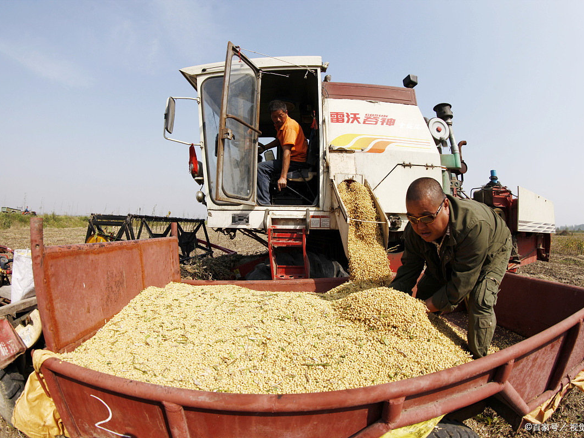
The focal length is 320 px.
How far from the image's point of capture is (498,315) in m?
3.44

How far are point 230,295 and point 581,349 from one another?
2844 millimetres

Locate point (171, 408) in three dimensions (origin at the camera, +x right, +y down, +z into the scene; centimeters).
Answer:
(-53, 82, 135)

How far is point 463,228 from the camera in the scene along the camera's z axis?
2.21 meters

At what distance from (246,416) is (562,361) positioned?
2.28 m

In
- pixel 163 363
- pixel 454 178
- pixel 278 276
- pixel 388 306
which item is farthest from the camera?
pixel 454 178

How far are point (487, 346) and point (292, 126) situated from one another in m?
3.33

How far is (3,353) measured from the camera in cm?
200

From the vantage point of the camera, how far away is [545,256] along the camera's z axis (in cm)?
531

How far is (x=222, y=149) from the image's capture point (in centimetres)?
363

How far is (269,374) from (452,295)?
140 centimetres

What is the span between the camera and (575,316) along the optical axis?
7.11 ft

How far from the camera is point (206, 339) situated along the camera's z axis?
217 cm

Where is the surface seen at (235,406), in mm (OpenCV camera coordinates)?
(-239, 787, 1319)

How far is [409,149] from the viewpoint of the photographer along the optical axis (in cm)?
448

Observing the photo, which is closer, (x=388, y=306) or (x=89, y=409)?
(x=89, y=409)

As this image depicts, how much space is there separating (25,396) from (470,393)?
2.49m

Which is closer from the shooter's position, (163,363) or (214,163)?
(163,363)

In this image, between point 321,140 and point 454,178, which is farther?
point 454,178

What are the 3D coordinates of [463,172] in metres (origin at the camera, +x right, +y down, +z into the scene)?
(2.83, -0.78, 5.32)

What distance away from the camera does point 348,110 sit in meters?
4.56

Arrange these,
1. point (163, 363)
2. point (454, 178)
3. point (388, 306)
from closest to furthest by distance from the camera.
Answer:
point (163, 363)
point (388, 306)
point (454, 178)

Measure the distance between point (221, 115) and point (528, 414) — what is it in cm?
371
